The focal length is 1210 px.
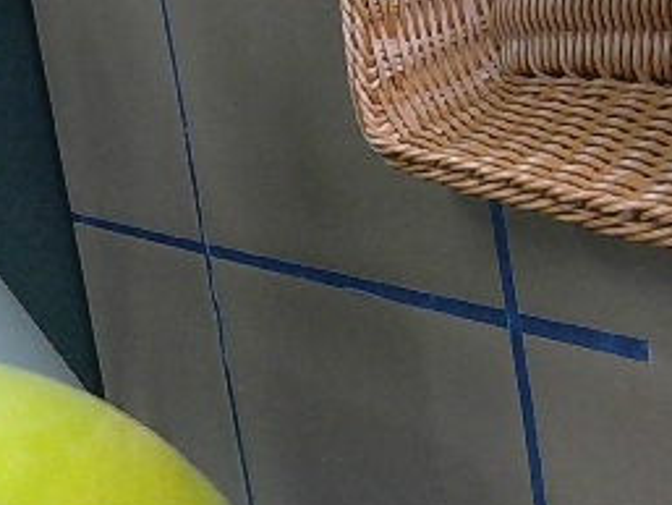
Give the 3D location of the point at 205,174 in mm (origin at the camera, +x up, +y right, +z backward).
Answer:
(61, -102, -943)

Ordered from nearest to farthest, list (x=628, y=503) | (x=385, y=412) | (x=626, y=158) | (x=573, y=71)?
(x=626, y=158), (x=573, y=71), (x=628, y=503), (x=385, y=412)

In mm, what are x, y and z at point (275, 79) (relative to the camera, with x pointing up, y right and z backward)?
(113, -39, -791)

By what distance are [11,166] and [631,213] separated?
1.002 meters

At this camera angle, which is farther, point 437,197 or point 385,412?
point 385,412

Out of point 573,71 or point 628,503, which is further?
point 628,503

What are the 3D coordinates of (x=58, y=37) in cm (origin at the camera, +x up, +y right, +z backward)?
(22.1, -28.5, -121.6)

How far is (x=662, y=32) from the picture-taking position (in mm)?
468

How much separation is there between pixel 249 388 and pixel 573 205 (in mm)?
546

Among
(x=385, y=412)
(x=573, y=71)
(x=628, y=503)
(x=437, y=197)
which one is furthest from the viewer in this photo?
(x=385, y=412)

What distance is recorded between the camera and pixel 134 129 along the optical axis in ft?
3.500

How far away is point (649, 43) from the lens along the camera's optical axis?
47.4cm

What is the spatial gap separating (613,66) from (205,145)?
0.481 metres

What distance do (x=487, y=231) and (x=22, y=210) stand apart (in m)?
0.820

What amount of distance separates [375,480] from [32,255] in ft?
2.167

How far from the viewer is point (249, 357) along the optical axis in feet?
3.103

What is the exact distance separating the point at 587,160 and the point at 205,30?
46.8 cm

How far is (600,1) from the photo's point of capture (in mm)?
491

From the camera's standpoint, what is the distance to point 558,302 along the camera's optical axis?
1.919ft

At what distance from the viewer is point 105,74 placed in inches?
43.68

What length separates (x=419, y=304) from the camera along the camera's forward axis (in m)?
0.697

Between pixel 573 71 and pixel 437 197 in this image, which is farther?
pixel 437 197

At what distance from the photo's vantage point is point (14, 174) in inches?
51.80
